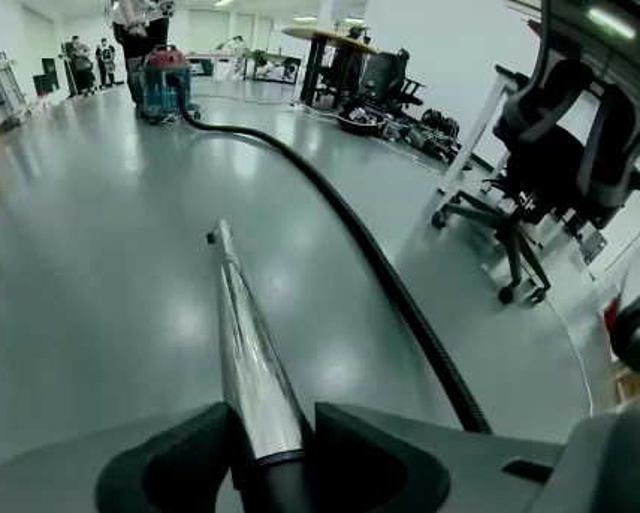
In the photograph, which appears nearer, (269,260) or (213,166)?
(269,260)

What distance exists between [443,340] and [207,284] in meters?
0.567

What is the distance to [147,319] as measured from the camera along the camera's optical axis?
1.095ft

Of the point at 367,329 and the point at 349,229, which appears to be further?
the point at 349,229

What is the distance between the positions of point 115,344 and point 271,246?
413mm

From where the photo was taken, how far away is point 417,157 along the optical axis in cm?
188.1

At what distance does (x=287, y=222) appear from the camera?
0.660 metres

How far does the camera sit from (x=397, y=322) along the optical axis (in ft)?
1.690

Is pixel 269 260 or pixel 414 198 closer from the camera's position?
pixel 269 260

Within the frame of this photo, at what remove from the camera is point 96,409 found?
0.194m

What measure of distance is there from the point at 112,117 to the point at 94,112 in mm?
508

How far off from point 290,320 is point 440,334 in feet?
1.233

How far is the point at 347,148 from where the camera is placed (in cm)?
140.0

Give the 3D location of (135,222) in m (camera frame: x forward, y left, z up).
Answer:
(0.496, 0.494, 0.114)

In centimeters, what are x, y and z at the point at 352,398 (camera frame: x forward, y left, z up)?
(35.6, -6.6, -24.6)

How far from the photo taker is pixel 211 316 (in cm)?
38.5

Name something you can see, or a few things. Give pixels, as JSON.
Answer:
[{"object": "vacuum cleaner", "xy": [165, 77]}]

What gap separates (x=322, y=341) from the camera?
42.0cm
